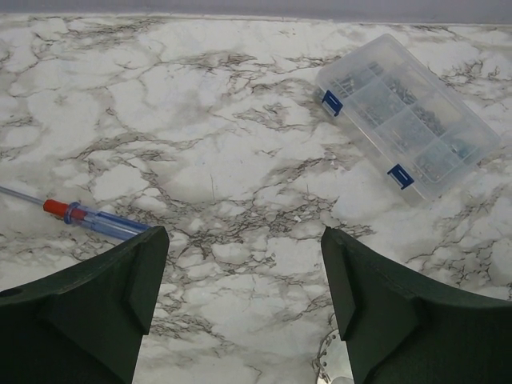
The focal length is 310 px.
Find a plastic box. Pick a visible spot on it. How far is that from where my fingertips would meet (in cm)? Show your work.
Where the fingertips would meet: at (244, 235), depth ≈ 14.9 cm
Plastic box: at (422, 136), depth ≈ 36.4 cm
Ahead = object depth - fingertip depth = 36.4 - 14.9 = 21.5 cm
Right of the fingertips ≈ 19.8 cm
Down from the fingertips ≈ -8.8 cm
Straight-line distance = sqrt(ahead^2 + right^2 + down^2) = sqrt(21.5^2 + 19.8^2 + (-8.8)^2) = 30.5 cm
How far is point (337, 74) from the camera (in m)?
0.38
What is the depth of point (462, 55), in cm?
48.0
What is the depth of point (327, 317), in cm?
32.0
